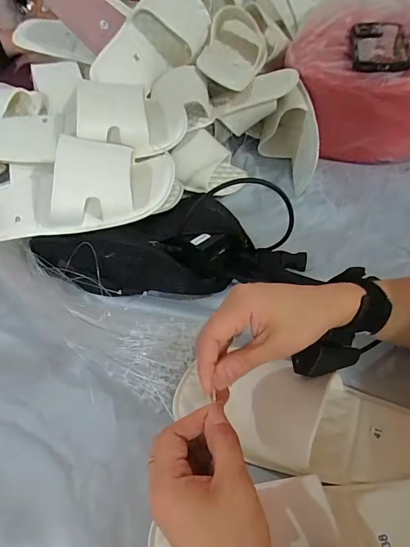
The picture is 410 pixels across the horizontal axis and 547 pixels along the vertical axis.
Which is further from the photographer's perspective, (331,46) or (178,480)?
(331,46)

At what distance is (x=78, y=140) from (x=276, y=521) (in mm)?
467

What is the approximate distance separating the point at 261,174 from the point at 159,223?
0.259 meters

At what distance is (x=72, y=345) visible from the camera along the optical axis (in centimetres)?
41.3

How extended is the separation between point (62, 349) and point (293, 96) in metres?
0.480

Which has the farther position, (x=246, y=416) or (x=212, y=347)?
(x=246, y=416)

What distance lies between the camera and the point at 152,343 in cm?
40.2

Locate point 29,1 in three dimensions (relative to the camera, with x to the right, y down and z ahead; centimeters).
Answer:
(-51.6, -77.7, 125.6)

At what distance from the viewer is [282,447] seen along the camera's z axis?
0.965 ft

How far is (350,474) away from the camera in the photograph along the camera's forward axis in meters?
0.313

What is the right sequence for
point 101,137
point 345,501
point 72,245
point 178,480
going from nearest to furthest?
point 178,480, point 345,501, point 72,245, point 101,137

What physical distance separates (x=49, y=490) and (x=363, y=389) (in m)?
0.317

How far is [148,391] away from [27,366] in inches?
5.61

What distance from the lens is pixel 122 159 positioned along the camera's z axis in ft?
1.663

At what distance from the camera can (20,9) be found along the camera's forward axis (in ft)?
3.990

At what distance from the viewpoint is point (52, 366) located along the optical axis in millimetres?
402

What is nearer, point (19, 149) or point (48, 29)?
point (19, 149)

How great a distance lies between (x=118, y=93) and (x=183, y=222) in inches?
8.35

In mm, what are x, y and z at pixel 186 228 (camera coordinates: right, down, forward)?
(-23, -49, 469)

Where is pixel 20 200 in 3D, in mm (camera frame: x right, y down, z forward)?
(-237, -88, 505)

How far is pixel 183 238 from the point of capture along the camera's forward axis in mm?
466

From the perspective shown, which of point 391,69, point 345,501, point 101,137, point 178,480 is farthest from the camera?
point 391,69

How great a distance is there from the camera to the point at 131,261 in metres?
0.460
